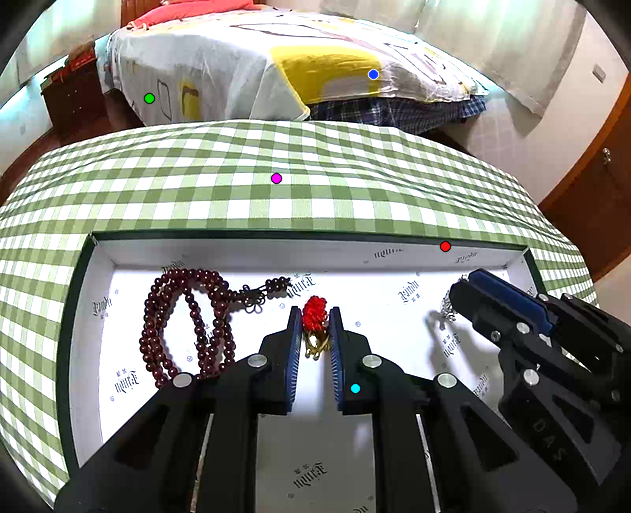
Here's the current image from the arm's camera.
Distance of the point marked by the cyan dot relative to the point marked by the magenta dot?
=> approx. 15.3 centimeters
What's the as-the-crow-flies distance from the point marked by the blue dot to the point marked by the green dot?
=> approx. 65.6 centimeters
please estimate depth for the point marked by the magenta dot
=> approx. 17.6 centimeters
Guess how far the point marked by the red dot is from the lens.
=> approx. 14.2 centimeters
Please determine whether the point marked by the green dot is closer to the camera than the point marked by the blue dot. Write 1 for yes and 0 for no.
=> 0
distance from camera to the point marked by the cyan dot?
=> approx. 6.8 centimeters
